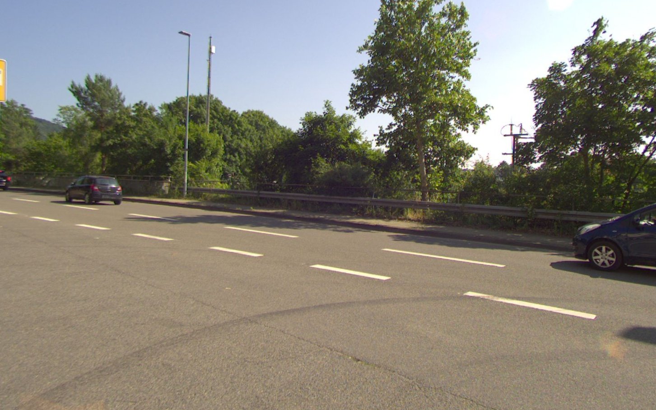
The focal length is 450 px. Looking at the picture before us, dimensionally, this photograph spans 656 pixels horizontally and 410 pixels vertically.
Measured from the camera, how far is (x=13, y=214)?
1562 centimetres

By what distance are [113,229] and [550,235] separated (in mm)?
12995

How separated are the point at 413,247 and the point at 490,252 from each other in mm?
1864

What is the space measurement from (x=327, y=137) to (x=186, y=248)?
14.3m

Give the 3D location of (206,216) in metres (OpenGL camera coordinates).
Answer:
(-4.90, -0.46, -18.28)

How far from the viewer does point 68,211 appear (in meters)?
18.1

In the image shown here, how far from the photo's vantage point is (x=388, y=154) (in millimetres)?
23362

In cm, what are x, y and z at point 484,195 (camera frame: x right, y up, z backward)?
(593, 35, -1689)

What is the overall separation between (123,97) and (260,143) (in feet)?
61.2

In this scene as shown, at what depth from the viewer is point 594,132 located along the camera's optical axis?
13683 millimetres

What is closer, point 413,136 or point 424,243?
point 424,243

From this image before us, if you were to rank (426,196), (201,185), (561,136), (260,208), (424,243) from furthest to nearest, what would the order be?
(201,185) > (260,208) > (426,196) > (561,136) > (424,243)

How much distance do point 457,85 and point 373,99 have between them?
3.83 meters

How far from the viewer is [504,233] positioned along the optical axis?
1419 centimetres

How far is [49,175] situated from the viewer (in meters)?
41.3

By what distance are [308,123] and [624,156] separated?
14580 millimetres

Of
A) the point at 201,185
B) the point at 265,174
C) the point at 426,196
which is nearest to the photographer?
the point at 426,196

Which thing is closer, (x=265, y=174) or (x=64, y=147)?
(x=265, y=174)

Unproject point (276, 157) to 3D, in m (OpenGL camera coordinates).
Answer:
(-2.93, 2.63, -25.70)

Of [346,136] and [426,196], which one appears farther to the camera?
[346,136]

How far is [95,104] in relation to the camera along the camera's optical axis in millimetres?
36527

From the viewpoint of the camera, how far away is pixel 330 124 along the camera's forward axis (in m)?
22.9

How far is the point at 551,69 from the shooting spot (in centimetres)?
1546
